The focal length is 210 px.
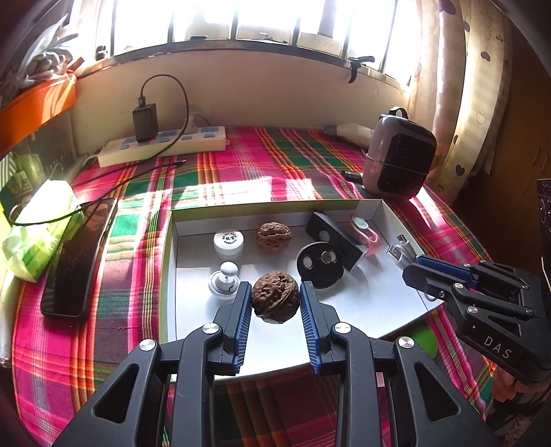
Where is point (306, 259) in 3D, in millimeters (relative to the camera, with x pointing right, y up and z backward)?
(27, -23, -181)

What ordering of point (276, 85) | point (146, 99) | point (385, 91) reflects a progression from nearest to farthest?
point (146, 99)
point (276, 85)
point (385, 91)

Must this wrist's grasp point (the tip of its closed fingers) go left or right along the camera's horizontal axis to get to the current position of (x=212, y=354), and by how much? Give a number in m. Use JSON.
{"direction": "left", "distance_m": 0.023}

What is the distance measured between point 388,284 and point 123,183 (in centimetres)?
38.2

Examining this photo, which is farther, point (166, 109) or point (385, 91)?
point (385, 91)

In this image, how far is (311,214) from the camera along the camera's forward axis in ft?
0.748

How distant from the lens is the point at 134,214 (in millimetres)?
218

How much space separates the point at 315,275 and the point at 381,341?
0.107 metres

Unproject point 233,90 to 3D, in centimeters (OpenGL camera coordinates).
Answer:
(-9.3, 32.3, -39.2)

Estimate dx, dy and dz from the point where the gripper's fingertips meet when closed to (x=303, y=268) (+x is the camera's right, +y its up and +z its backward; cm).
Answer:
(2.4, 0.6, -4.6)

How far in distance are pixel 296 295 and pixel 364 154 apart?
1.482 ft

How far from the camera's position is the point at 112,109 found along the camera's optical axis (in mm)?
308

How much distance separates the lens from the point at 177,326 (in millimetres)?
140

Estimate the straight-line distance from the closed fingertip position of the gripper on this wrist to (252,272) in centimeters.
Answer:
5.9

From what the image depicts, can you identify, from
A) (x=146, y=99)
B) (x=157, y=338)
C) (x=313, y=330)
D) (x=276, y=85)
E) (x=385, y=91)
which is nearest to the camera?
(x=313, y=330)

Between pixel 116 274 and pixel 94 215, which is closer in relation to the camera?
pixel 116 274

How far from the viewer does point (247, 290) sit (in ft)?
0.363

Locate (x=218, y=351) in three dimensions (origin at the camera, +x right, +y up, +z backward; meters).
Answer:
(-0.022, -0.045, -0.069)

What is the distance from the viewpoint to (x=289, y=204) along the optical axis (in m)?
0.211

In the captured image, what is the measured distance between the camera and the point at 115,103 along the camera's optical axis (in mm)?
301

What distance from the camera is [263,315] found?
10.5 cm

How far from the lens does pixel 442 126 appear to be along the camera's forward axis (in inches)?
13.09

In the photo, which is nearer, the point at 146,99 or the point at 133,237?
the point at 133,237

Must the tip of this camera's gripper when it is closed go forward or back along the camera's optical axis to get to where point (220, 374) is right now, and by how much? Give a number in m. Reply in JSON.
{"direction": "back", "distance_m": 0.066}

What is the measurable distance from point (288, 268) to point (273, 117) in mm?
420

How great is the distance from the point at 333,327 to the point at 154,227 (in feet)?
0.686

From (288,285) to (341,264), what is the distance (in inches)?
3.79
